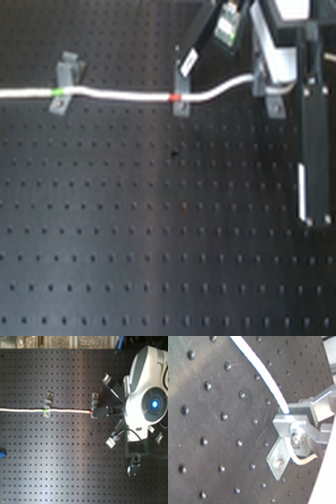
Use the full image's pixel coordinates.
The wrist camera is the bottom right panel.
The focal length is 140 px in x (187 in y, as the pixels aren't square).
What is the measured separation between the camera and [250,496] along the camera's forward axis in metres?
0.146

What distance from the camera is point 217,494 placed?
12.3 cm

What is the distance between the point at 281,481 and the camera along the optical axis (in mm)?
176

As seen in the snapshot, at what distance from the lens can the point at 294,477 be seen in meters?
0.193

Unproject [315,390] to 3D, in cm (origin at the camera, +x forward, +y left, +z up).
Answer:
(23.4, -11.7, 4.2)

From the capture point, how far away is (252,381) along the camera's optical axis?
15.0 centimetres

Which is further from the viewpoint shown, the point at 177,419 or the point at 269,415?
the point at 269,415

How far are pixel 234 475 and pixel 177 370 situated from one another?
3.57 inches

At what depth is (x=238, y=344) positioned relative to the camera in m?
0.137

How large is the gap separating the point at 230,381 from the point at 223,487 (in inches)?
3.07

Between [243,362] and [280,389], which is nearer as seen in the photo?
[243,362]

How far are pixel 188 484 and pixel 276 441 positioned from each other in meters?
0.108

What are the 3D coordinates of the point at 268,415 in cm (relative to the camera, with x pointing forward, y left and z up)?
(16.3, -2.0, 0.5)

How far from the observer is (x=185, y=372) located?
0.108m

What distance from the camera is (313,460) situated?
225mm

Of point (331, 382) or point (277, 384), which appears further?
point (331, 382)

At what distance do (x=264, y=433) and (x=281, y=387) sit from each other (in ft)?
0.174

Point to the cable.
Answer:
(269, 382)
